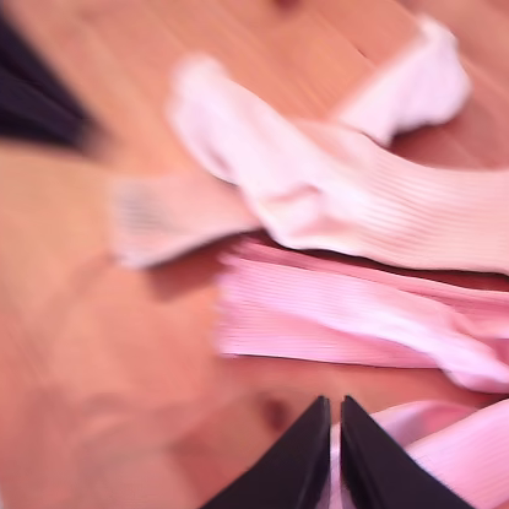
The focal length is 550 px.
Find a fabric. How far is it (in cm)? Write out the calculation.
Position in the image: (291, 306)
Endpoints: (456, 382), (469, 289)
Span in pixels = √((469 - 456)² + (382 - 289)²) = 94 px
Actual span ≈ 4.5 cm
Depth = focal length · actual span / span in pixels = 550 · 4.5 / 94 = 26.3 cm
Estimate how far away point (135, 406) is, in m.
0.289
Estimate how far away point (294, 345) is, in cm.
28.1
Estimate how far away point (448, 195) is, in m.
0.300
